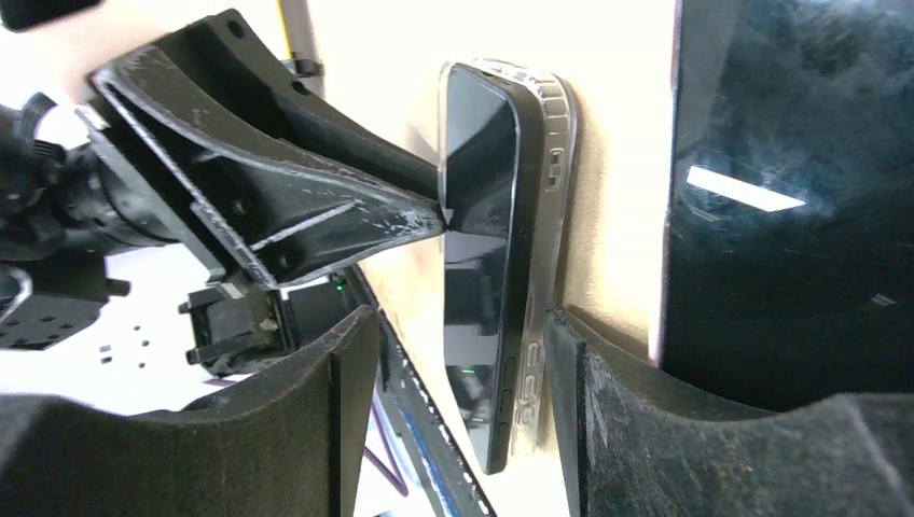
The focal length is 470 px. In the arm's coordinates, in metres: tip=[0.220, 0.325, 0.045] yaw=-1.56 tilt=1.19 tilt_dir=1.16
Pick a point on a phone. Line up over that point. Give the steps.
Phone: pixel (506, 131)
Going straight down, the gripper lands at: (486, 307)
Error right in the image ≈ 0.004 m
Error up in the image ≈ 0.058 m
Image right, in the arm's axes = (cos(yaw), sin(yaw)) = (cos(-1.56), sin(-1.56)) = (0.011, -1.000)
Image up, in the arm's axes = (-sin(yaw), cos(yaw)) = (1.000, 0.011)
Move = error right × image right + error up × image up = 0.004 × (0.011, -1.000) + 0.058 × (1.000, 0.011) = (0.058, -0.003) m
New position = tip + move = (0.220, 0.325) + (0.058, -0.003) = (0.278, 0.322) m
Length of the move = √(0.058² + (-0.003)²) = 0.058 m
Lined up already (within 0.02 m)? 0.058 ≥ 0.02, so no
